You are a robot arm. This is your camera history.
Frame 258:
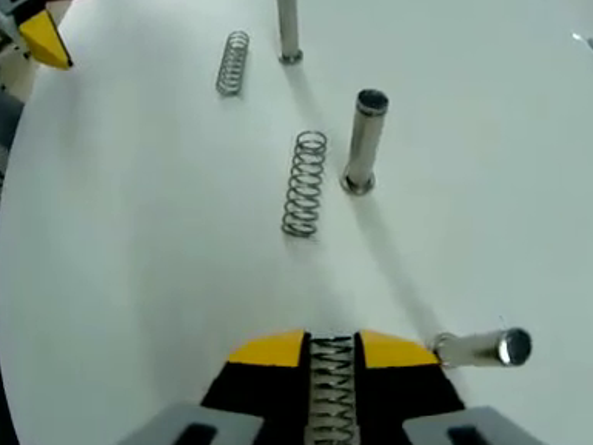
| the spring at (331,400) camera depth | 12 cm |
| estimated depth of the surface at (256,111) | 18 cm |
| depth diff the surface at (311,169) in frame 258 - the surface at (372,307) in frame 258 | 3 cm |
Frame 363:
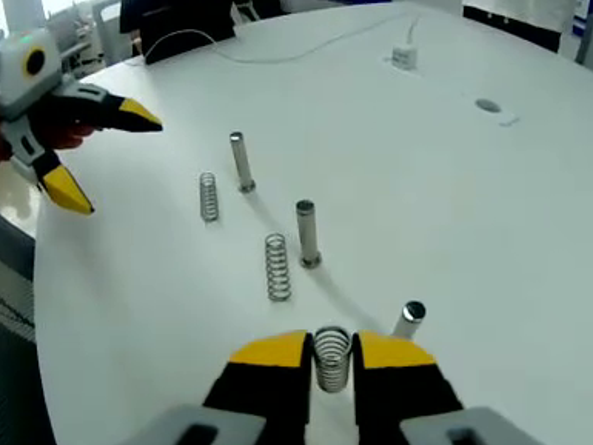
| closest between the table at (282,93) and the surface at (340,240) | The surface at (340,240) |
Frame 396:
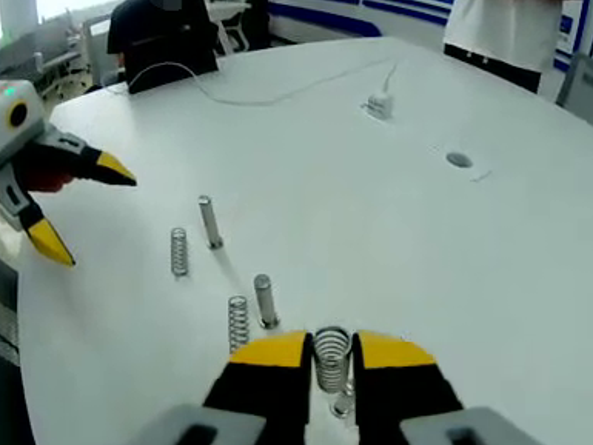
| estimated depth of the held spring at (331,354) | 12 cm |
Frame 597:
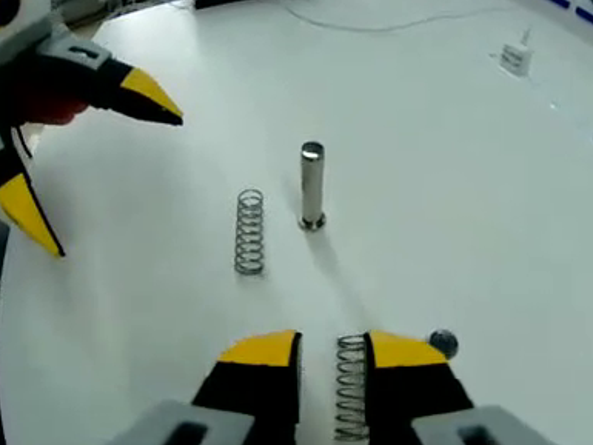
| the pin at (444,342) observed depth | 10 cm |
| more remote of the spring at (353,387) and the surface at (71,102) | The surface at (71,102) |
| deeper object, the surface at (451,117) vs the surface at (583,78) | The surface at (583,78) |
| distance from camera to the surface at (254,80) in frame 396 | 66 cm |
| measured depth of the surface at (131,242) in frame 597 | 19 cm |
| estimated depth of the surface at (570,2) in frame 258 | 25 cm |
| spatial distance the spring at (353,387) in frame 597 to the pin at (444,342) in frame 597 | 6 cm |
